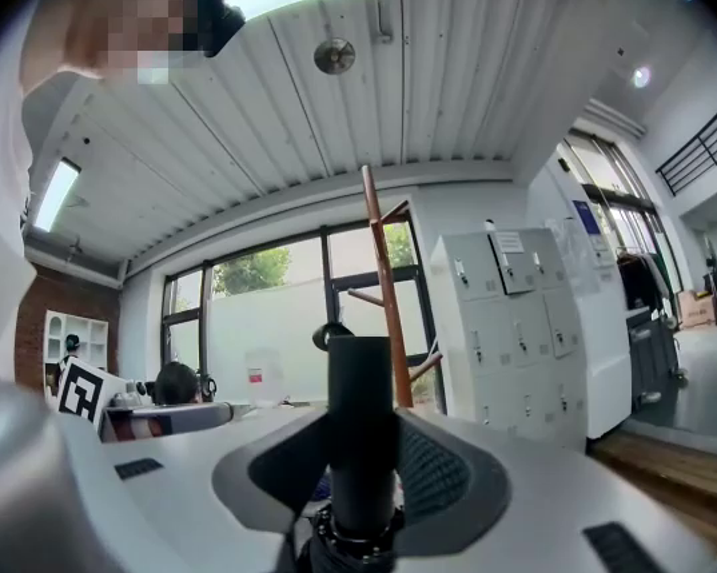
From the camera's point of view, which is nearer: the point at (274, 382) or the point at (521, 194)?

The point at (274, 382).

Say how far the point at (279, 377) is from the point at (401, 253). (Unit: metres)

Approx. 1.64 m.

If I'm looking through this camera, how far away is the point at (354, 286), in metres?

Approx. 1.98 m.

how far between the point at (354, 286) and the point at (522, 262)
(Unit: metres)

Approx. 1.43 m.

